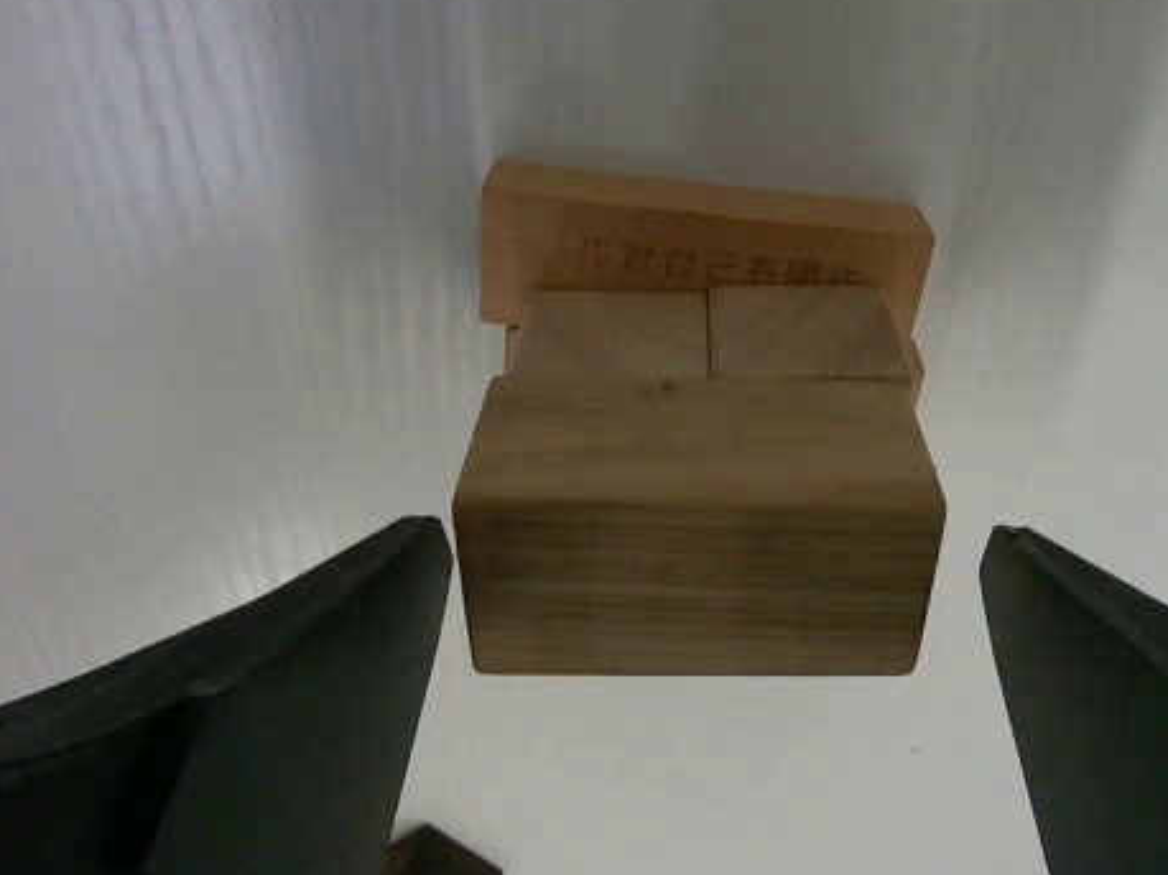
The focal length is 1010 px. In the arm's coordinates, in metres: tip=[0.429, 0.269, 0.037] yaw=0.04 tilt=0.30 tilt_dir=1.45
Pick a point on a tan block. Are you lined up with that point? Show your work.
Tan block: pixel (659, 529)
Going straight down, the gripper lands at: (706, 548)
Offset right in the image ≈ -0.006 m
Offset up in the image ≈ 0.020 m
Image right, in the arm's axes = (cos(yaw), sin(yaw)) = (cos(0.04), sin(0.04)) = (0.999, 0.040)
Image up, in the arm's axes = (-sin(yaw), cos(yaw)) = (-0.040, 0.999)
Move = offset right × image right + offset up × image up = -0.006 × (0.999, 0.040) + 0.020 × (-0.040, 0.999) = (-0.007, 0.020) m
Goal = tip + move = (0.429, 0.269) + (-0.007, 0.020) = (0.422, 0.289) m
Length of the move = √((-0.007)² + 0.020²) = 0.021 m
Lined up (within 0.02 m)? 0.021 ≥ 0.02, so no
